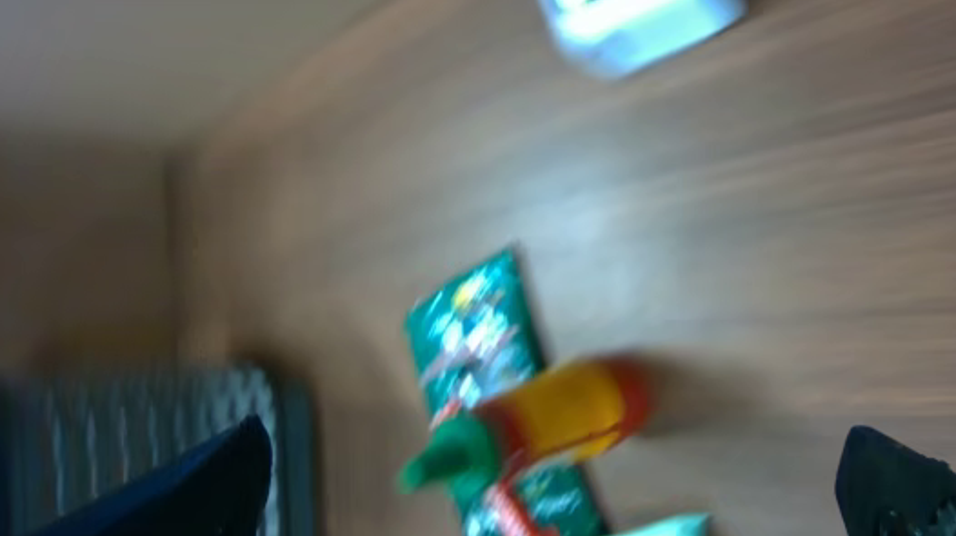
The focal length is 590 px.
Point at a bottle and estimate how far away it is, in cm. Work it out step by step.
Pixel: (557, 420)
Opposite edges: (508, 391), (533, 465)
Apparent size = sqrt((533 - 508)^2 + (465 - 391)^2) = 78 px
Physical size: about 4.0 cm
Distance from the camera = focal length * physical size / apparent size = 590 * 4.0 / 78 = 30.3 cm
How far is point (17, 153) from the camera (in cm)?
74.6
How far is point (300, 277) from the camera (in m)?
0.66
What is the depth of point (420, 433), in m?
0.54
